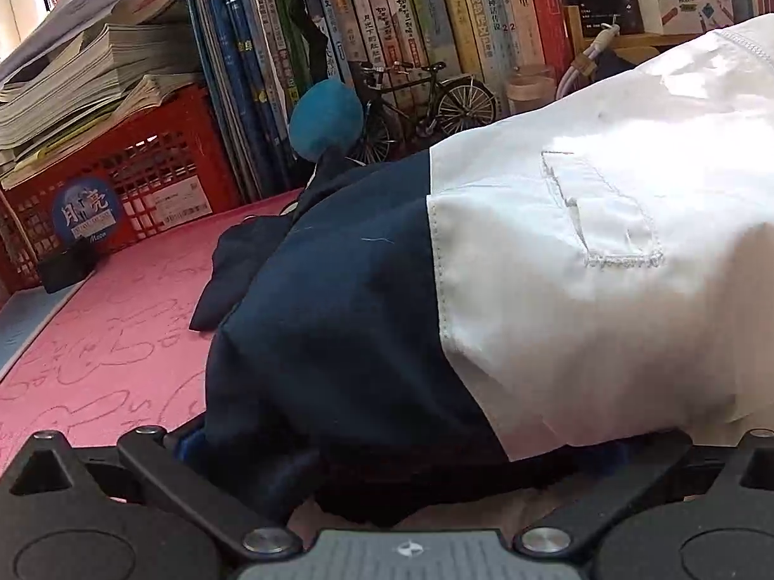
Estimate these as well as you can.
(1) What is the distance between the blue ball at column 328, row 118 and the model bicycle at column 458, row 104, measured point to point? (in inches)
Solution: About 5.4 in.
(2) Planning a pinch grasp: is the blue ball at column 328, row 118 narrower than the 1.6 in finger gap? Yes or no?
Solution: No.
